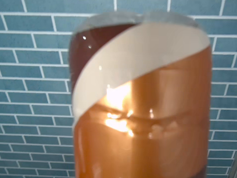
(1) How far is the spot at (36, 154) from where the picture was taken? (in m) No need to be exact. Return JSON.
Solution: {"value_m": 0.68}
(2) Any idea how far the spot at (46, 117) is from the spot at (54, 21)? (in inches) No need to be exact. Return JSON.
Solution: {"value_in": 12}
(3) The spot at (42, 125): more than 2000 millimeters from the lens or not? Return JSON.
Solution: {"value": false}
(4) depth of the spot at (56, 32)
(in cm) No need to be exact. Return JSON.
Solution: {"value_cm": 45}
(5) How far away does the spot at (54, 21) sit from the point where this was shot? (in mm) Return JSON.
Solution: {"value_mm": 441}
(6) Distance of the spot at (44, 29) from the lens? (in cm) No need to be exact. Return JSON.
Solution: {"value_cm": 45}
